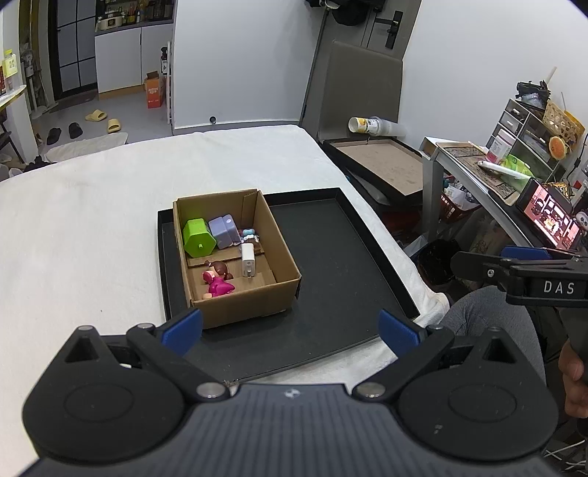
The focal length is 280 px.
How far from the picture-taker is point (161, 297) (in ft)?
1.37

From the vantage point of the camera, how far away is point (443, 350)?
7.4 cm

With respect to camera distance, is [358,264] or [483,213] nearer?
[358,264]

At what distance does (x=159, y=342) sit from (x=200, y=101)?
1847 millimetres

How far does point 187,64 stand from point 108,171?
1141 millimetres

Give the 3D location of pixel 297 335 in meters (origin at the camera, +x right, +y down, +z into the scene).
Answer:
(0.008, 0.145, 0.425)

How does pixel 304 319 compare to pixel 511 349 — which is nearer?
pixel 511 349

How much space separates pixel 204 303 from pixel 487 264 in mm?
314

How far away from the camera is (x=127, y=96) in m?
2.06

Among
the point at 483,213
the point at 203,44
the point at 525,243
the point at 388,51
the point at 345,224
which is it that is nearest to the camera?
the point at 525,243

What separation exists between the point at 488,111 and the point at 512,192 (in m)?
0.50

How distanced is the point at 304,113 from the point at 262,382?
1.96 m

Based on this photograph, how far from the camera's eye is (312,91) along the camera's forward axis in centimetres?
172.3

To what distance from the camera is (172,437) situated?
0.04 m

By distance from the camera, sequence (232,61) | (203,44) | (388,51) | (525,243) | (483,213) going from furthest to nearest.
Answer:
(232,61) > (203,44) > (388,51) > (483,213) > (525,243)

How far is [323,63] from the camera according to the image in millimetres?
1509

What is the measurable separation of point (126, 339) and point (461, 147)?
0.69 metres

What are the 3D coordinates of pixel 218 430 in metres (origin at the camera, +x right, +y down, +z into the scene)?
(-0.015, 0.038, 0.045)

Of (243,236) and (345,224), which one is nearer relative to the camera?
(243,236)

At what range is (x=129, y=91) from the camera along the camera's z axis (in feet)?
6.91

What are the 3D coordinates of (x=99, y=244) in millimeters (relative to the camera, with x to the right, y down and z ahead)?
(-393, -1, 459)

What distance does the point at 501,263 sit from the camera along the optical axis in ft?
0.45

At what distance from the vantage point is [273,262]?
461mm
